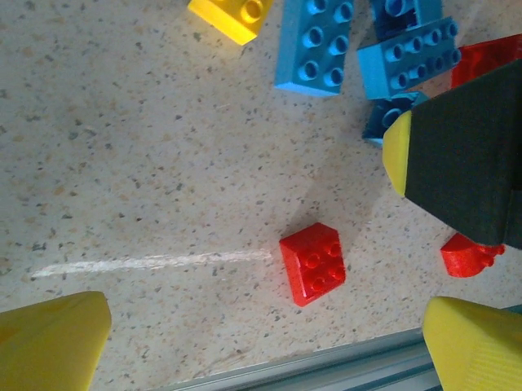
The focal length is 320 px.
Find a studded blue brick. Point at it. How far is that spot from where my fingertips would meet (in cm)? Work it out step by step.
Where the fingertips would meet: at (265, 311), depth: about 9.3 cm
Studded blue brick: at (316, 24), depth: about 15.8 cm
Ahead = object depth - fingertip depth = 15.8 - 9.3 = 6.5 cm
Right of the fingertips: about 2.6 cm
Down from the fingertips: about -12.0 cm
Total distance = sqrt(ahead^2 + right^2 + down^2) = sqrt(6.5^2 + 2.6^2 + (-12.0)^2) = 13.9 cm
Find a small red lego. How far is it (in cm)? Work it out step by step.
Pixel: (312, 252)
Edges: (306, 228), (323, 294)
Size in the image = sqrt((323 - 306)^2 + (294 - 228)^2) = 68 px
True size: about 4.2 cm
Depth = focal length * true size / size in the image = 320 * 4.2 / 68 = 19.8 cm
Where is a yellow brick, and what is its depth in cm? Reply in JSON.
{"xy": [238, 18], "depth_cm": 14.1}
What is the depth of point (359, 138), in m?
0.208
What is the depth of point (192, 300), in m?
0.179
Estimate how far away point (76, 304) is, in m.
0.080
